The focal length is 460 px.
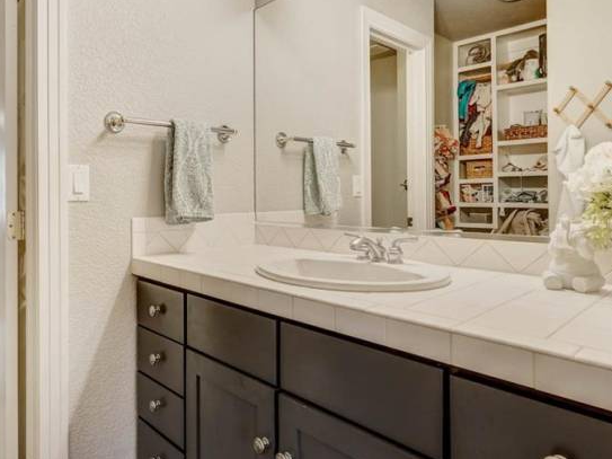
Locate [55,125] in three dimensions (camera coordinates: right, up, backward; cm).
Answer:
(-74, 31, -127)

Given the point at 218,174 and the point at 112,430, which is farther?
the point at 218,174

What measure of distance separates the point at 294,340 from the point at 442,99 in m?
0.86

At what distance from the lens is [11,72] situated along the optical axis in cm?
125

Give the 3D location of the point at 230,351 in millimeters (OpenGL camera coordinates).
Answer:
(-197, -308, -1172)

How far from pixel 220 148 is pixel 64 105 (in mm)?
649

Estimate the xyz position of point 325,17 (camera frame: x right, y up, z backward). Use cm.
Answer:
(7, 82, -173)

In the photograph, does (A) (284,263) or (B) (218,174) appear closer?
(A) (284,263)

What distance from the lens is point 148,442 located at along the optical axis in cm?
149

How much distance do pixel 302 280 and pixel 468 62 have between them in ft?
2.67

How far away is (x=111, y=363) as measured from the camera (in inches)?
57.6

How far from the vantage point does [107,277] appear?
1.44m

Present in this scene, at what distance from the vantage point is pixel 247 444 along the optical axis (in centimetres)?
114

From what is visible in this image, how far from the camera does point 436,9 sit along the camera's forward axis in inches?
56.0

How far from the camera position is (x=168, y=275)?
4.46ft

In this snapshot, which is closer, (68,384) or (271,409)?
(271,409)

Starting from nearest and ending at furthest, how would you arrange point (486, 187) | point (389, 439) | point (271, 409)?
1. point (389, 439)
2. point (271, 409)
3. point (486, 187)

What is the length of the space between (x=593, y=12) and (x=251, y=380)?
3.96ft

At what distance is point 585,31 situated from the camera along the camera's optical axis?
116 cm

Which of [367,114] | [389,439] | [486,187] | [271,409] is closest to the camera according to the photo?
[389,439]

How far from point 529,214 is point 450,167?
10.0 inches

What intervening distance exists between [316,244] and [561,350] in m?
1.16

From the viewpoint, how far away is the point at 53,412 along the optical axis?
133 centimetres
